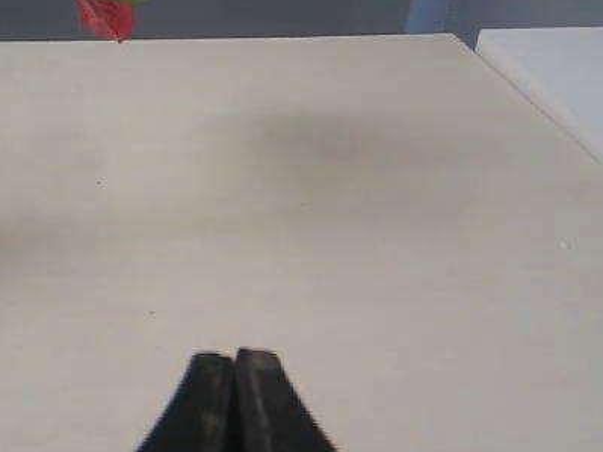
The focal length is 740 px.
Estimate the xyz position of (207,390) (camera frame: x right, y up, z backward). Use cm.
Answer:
(-1.3, -2.2, -10.0)

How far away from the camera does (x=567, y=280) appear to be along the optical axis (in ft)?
1.479

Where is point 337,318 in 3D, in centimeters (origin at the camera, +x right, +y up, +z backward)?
(1.9, -4.9, -40.1)

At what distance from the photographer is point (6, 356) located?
1.152 feet

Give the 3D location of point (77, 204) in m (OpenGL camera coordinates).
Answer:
(-0.140, 0.013, -0.456)

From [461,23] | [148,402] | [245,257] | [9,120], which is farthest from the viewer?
[461,23]

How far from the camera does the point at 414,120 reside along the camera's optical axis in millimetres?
596

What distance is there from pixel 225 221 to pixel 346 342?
0.118m

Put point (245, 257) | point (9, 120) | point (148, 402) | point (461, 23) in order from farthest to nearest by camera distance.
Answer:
point (461, 23) > point (9, 120) > point (245, 257) > point (148, 402)

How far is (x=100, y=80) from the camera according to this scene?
0.597 m

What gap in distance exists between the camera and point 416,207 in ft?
1.624

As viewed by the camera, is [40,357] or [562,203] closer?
[40,357]

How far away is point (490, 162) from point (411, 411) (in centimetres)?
25.3

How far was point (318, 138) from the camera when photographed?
558 mm

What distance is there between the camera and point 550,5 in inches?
42.90

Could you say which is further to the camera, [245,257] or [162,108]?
[162,108]

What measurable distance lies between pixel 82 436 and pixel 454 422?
168mm

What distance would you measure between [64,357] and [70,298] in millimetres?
42

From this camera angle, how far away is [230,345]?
1.230 feet

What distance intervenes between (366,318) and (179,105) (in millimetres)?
261

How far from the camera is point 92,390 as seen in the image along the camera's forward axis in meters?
0.341

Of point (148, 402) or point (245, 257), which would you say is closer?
point (148, 402)

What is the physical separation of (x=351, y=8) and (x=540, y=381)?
755 mm
